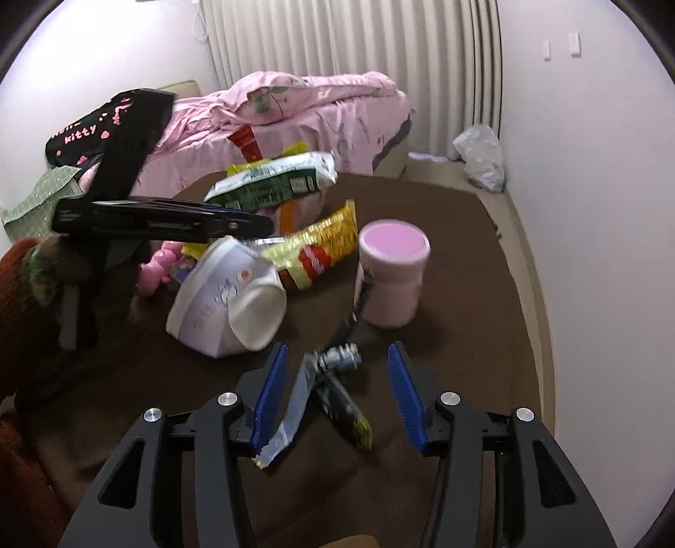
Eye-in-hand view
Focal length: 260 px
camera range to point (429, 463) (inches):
4.6
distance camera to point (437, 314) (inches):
8.3
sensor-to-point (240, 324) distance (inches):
6.5
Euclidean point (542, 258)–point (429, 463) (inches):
41.5
